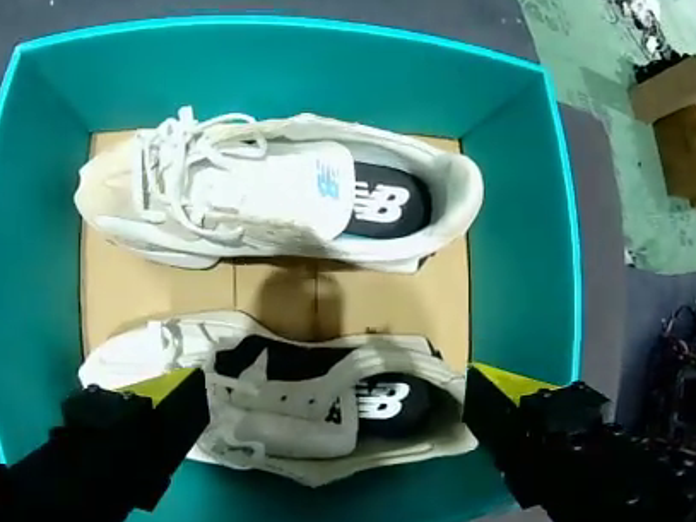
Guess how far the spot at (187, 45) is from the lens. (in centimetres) 17.3 centimetres
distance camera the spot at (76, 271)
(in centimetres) 24.7 centimetres
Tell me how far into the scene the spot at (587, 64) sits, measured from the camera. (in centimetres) 142.1 centimetres
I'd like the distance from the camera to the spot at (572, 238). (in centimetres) 20.1 centimetres
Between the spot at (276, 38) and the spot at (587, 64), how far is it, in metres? 2.038 metres
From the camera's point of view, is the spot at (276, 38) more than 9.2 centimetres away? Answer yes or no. yes
